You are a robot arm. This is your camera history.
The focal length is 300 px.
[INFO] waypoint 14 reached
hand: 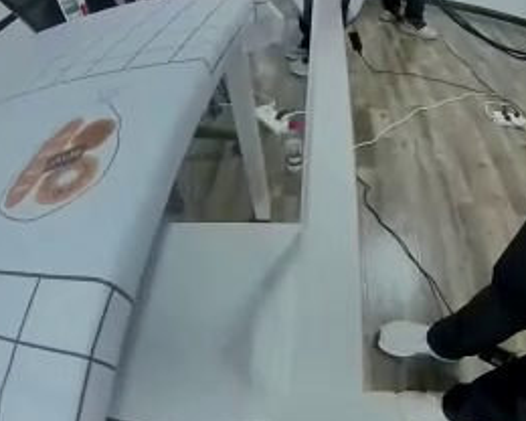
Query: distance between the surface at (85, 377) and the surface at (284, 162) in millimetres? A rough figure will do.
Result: 1261mm.
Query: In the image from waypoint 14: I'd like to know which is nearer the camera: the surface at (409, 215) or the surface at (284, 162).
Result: The surface at (409, 215).
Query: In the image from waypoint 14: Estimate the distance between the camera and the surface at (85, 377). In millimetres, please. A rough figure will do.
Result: 159mm.
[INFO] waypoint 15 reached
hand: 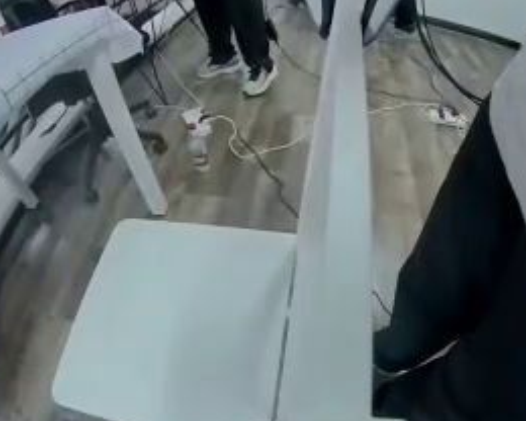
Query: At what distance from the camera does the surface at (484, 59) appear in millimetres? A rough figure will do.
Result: 2342mm.
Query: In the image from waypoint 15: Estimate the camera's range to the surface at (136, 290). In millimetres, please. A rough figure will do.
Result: 558mm.
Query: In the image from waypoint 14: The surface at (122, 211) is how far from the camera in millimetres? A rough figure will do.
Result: 238mm.
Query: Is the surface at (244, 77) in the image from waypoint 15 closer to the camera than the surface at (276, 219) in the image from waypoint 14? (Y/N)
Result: N.
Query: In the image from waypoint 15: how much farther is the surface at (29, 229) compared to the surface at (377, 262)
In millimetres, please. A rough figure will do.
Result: 231mm.
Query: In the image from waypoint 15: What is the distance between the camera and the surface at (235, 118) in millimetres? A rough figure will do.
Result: 1667mm.
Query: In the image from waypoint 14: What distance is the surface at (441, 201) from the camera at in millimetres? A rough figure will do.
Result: 1143mm.
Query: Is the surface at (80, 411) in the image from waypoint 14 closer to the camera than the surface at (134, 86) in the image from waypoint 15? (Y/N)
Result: Y.
